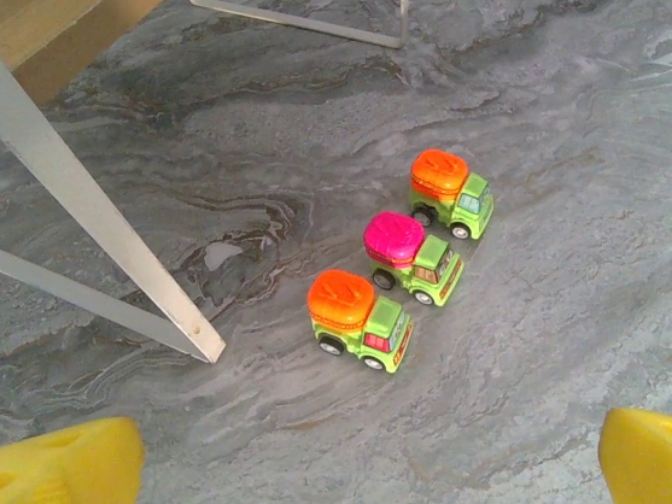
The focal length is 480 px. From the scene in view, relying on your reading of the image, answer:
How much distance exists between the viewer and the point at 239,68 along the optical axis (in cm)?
38.0

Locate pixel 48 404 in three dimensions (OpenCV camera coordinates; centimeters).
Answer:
(-14.2, 7.5, 23.7)

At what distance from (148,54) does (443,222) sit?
0.29 meters

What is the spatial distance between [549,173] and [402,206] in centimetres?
9.7

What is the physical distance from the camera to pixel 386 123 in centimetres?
33.1

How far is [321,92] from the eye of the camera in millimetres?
355

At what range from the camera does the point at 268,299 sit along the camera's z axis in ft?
0.85

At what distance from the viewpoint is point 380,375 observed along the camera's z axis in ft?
0.76

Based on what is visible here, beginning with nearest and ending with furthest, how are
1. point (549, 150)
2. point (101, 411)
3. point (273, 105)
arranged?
1. point (101, 411)
2. point (549, 150)
3. point (273, 105)

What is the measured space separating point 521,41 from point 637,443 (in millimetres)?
369

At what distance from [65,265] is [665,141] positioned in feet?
1.26

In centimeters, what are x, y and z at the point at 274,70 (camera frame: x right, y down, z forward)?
(-4.8, -14.2, 37.5)

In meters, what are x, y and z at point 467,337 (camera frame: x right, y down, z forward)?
(0.067, 0.043, 0.237)

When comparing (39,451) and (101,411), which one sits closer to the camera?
(39,451)

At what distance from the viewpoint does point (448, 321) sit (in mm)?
243

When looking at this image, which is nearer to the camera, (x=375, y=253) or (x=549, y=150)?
(x=375, y=253)

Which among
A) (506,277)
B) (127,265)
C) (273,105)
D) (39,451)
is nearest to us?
(39,451)

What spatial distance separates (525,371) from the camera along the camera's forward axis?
0.736ft

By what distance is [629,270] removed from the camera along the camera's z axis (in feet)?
0.82

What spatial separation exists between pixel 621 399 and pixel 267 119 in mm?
278

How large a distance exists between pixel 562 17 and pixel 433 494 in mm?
384

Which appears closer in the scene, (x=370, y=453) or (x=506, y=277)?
(x=370, y=453)

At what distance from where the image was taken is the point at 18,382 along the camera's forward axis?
245 mm
